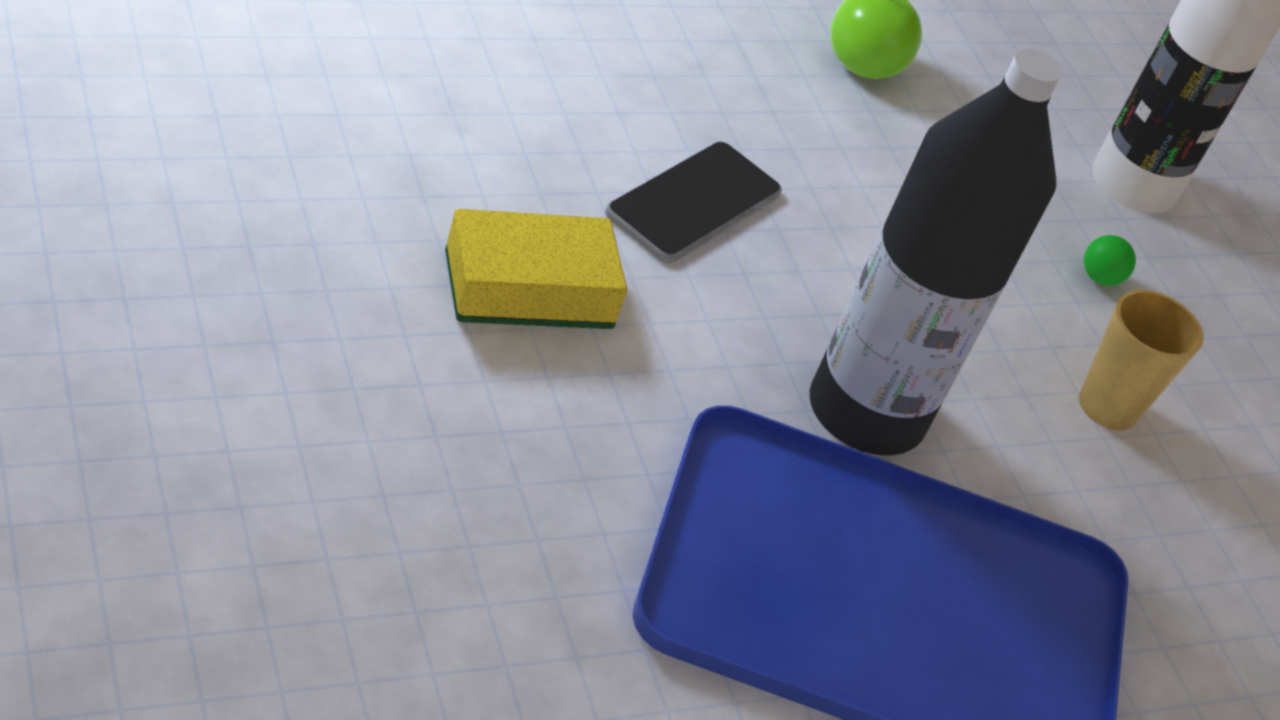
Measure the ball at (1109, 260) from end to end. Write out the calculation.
Actual span ~ 3.9 cm
Edge pixels: (1083, 260), (1135, 260)
Span in the image = 1135 - 1083 = 52 px
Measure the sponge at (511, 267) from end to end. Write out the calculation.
Actual span ~ 12.1 cm
Edge pixels: (447, 264), (623, 273)
Span in the image = sqrt((623 - 447)**2 + (273 - 264)**2) = 176 px
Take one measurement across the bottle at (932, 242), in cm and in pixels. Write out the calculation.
Actual span ~ 8.6 cm
Edge pixels: (886, 219), (1007, 279)
Span in the image = sqrt((1007 - 886)**2 + (279 - 219)**2) = 135 px
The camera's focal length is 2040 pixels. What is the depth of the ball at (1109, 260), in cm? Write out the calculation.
Distance = focal length * actual span / span in the image = 2040 * 3.9 / 52 = 153.0 cm
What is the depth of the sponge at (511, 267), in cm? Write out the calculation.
Distance = focal length * actual span / span in the image = 2040 * 12.1 / 176 = 140.2 cm
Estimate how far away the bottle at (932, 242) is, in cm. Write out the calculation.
Distance = focal length * actual span / span in the image = 2040 * 8.6 / 135 = 130.0 cm
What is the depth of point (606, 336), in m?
1.418
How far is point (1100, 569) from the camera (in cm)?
138.0
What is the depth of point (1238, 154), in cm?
176.8
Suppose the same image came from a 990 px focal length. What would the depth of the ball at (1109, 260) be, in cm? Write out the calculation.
Distance = focal length * actual span / span in the image = 990 * 3.9 / 52 = 74.2 cm
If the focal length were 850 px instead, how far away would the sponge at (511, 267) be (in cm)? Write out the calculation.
Distance = focal length * actual span / span in the image = 850 * 12.1 / 176 = 58.4 cm
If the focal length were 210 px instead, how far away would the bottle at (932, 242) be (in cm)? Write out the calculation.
Distance = focal length * actual span / span in the image = 210 * 8.6 / 135 = 13.4 cm
